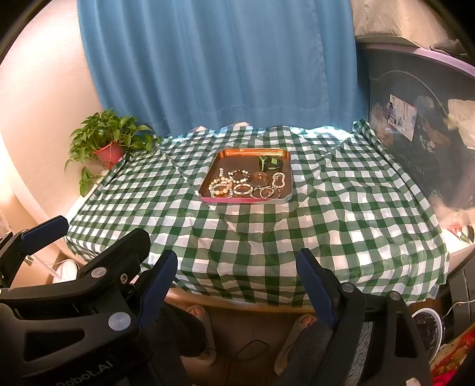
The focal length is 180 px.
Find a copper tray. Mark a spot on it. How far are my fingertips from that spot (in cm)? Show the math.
Where the fingertips would meet: at (238, 251), depth ~ 12.9 cm
Copper tray: at (230, 160), depth ~ 61.8 cm
Forward = object depth - fingertip depth = 61.8 - 12.9 = 48.9 cm
Right of the fingertips ~ -2.3 cm
Down from the fingertips ~ -17.8 cm
Distance = sqrt(forward**2 + right**2 + down**2) = sqrt(48.9**2 + (-2.3)**2 + (-17.8)**2) = 52.1 cm
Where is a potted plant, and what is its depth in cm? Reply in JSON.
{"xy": [107, 136], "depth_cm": 64.2}
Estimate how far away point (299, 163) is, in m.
0.55
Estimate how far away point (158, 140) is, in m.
0.78
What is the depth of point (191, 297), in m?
0.72
